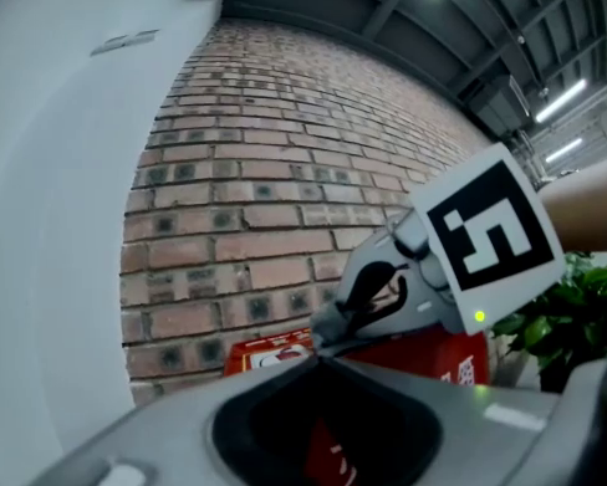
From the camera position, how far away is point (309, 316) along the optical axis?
1.076 feet

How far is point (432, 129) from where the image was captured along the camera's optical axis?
0.91 metres

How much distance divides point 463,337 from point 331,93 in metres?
0.88

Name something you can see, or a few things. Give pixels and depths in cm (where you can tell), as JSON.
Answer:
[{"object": "brick wall", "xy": [254, 187], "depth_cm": 39.3}, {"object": "leafy plant", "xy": [583, 312]}]

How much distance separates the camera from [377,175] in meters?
0.54

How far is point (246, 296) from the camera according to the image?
31.0 centimetres

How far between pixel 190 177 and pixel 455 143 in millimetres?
1539

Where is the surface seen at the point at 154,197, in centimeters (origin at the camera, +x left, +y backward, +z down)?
(29.5, -32.2, -9.8)

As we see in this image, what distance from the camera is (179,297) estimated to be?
10.82 inches

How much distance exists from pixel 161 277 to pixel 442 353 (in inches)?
16.59

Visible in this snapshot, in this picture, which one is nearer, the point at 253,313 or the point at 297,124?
the point at 253,313

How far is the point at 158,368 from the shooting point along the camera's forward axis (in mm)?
221

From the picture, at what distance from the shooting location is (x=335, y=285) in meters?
0.37

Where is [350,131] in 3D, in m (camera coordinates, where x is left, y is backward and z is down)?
(-0.152, -0.586, -0.381)

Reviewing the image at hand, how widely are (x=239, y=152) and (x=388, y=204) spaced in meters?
0.41

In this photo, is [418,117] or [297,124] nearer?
[297,124]

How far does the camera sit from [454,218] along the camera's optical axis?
0.08 m

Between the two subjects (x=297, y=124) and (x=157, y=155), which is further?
(x=297, y=124)
